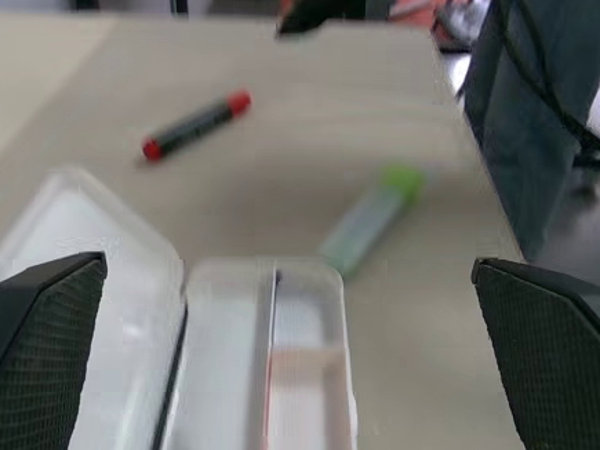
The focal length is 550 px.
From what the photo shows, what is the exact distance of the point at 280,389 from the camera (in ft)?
0.772

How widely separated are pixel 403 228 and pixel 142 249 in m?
0.156

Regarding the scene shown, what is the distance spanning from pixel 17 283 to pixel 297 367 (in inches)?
7.14

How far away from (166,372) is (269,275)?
78 millimetres

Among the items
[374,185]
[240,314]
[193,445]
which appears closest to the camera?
[193,445]

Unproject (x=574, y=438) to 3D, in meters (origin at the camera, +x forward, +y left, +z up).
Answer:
(0.073, -0.036, -0.028)

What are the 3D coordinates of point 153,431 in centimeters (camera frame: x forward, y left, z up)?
(21.3, 5.9, -8.3)

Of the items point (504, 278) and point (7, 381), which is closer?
point (7, 381)

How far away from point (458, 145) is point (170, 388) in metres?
0.293

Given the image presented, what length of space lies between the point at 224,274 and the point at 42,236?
0.322ft

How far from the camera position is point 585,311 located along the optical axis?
7.6 cm

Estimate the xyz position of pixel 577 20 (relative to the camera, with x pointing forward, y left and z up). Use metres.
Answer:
(0.823, -0.398, 0.296)

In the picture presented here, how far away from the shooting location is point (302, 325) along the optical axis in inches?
10.38

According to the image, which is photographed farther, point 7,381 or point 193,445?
point 193,445

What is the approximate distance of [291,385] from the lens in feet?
0.775

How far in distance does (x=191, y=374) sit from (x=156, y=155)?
199 millimetres

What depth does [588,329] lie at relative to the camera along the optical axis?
0.073 meters

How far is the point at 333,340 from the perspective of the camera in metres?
0.255

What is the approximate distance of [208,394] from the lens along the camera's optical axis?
0.767 feet

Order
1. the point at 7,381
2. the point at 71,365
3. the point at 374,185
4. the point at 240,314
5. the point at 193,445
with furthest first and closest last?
the point at 374,185
the point at 240,314
the point at 193,445
the point at 71,365
the point at 7,381

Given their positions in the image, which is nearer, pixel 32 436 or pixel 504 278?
pixel 32 436

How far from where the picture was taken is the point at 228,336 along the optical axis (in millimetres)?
258

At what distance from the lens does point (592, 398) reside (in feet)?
0.232
